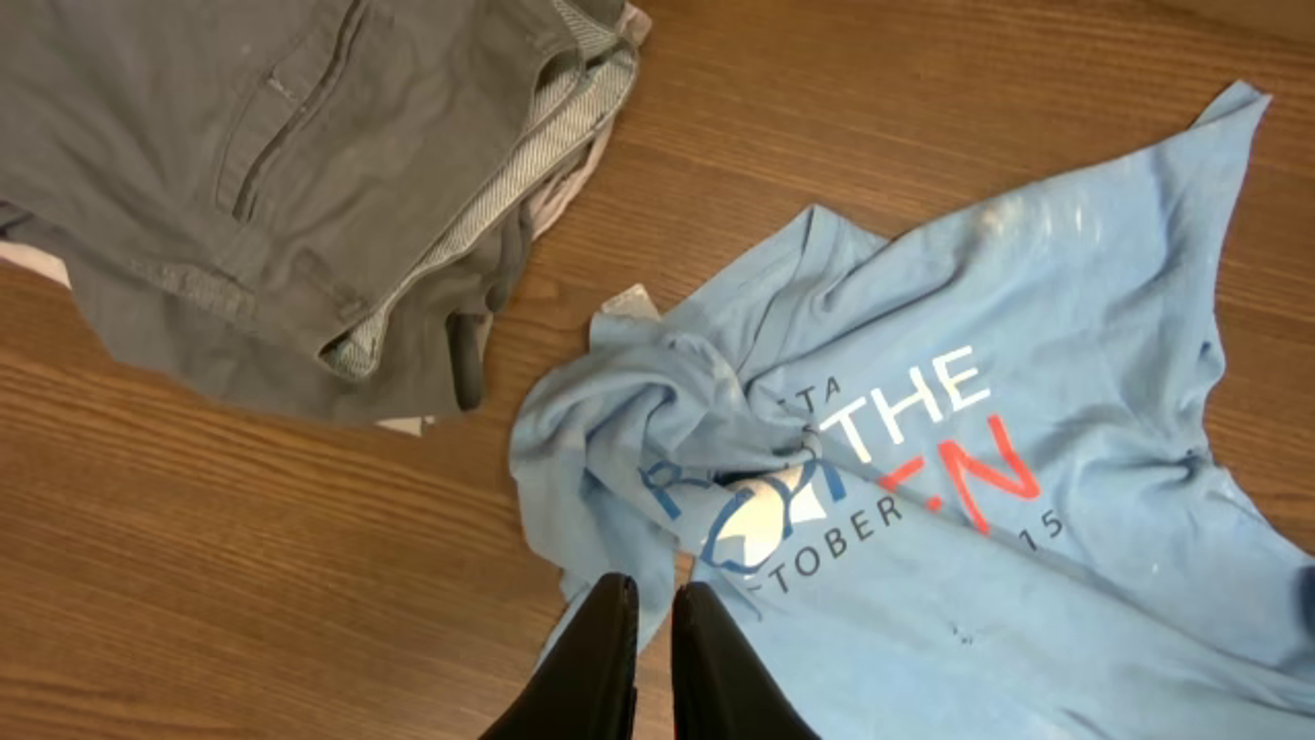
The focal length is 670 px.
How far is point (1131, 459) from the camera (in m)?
0.377
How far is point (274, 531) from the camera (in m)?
0.370
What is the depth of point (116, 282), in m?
0.312
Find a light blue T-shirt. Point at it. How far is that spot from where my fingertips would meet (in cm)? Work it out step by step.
Where the fingertips would meet: at (653, 608), depth ≈ 9.5 cm
Light blue T-shirt: at (896, 428), depth ≈ 37.6 cm
Ahead = object depth − fingertip depth = 37.6 − 9.5 = 28.1 cm
Right of the fingertips ≈ 13.4 cm
Down from the fingertips ≈ -0.2 cm
Distance = √(ahead² + right² + down²) = √(28.1² + 13.4² + (-0.2)²) = 31.1 cm
